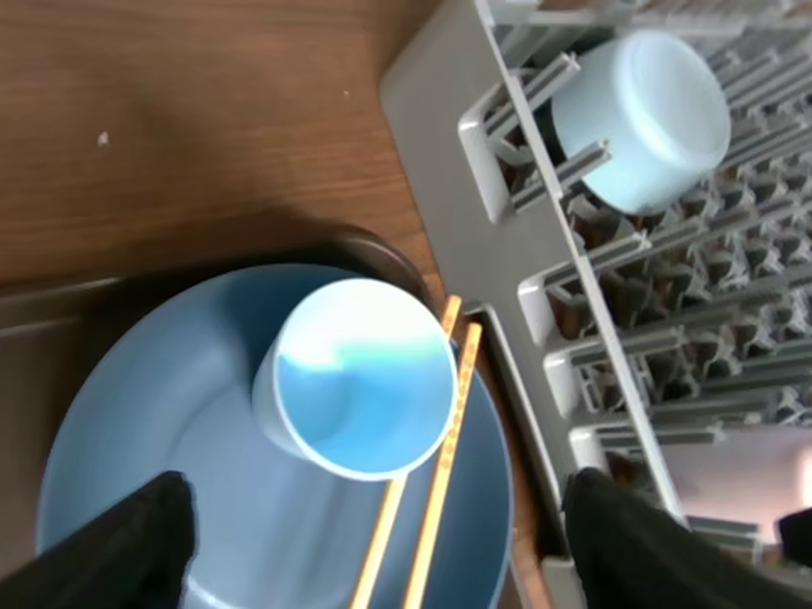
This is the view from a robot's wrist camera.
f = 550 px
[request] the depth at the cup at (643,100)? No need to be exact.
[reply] Along the camera's viewing axis, the cup at (643,100) is 311 millimeters out.
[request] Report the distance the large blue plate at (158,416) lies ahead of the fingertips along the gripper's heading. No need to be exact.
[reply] For the fingertips to be even with the large blue plate, the arm must advance 128 millimeters.
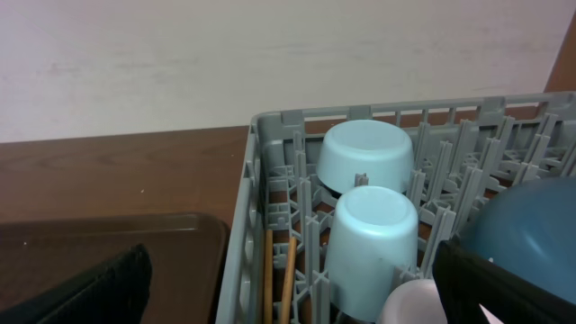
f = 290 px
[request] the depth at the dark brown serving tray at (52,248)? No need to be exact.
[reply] Along the camera's viewing axis, the dark brown serving tray is 335 millimeters out.
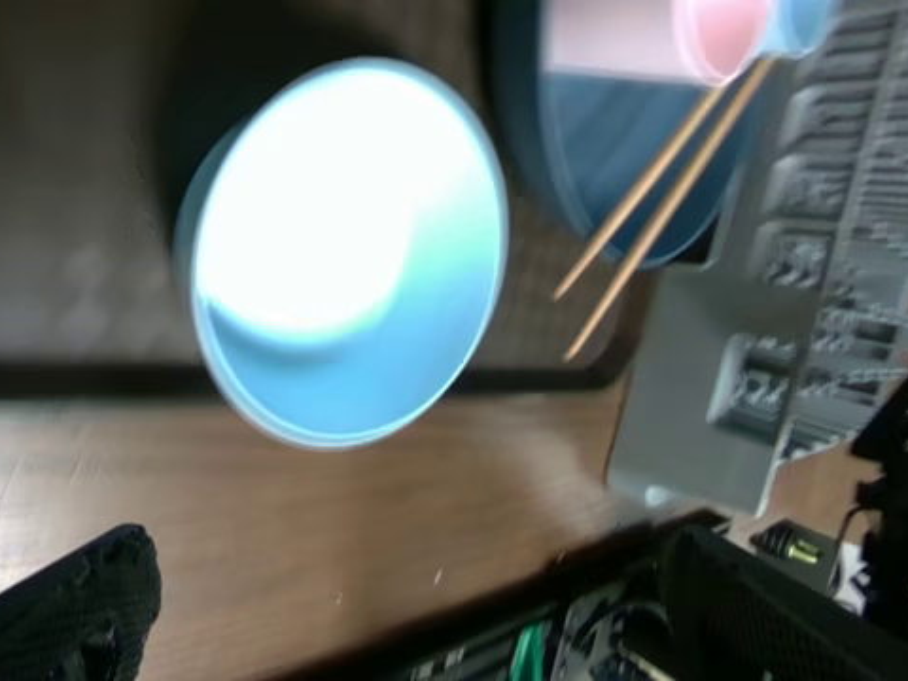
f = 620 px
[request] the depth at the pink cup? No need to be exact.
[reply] Along the camera's viewing axis, the pink cup is 214 millimeters out.
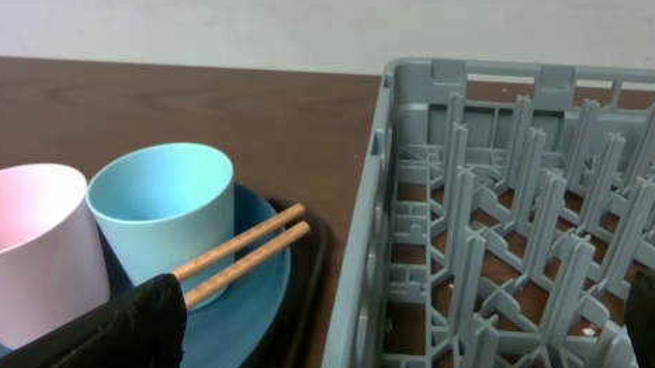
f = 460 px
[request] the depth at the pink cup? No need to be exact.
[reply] Along the camera's viewing axis, the pink cup is 221 millimeters out.
